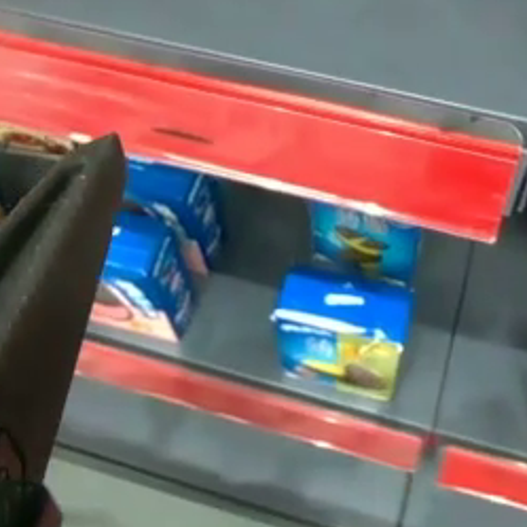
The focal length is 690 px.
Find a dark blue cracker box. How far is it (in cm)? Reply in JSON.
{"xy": [341, 316], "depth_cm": 48.0}
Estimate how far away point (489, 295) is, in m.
0.620
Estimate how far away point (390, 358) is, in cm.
49.4
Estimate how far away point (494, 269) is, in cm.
63.5
